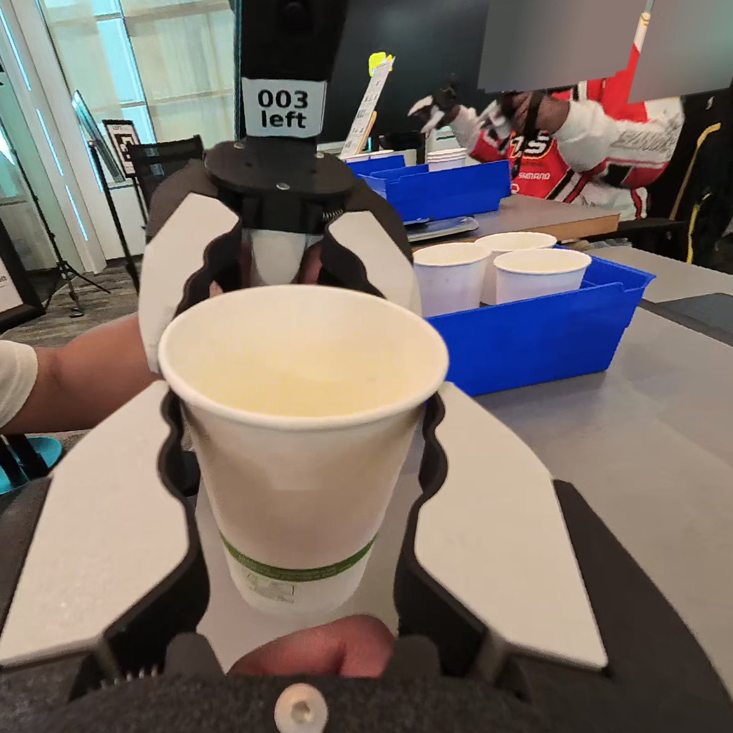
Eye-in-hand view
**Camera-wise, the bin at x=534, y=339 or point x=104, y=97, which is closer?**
bin at x=534, y=339

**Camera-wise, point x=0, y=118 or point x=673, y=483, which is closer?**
point x=673, y=483

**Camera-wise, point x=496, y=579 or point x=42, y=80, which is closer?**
point x=496, y=579

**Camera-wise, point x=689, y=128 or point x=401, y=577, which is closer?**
point x=401, y=577

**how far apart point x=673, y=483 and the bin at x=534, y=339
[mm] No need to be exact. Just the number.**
165

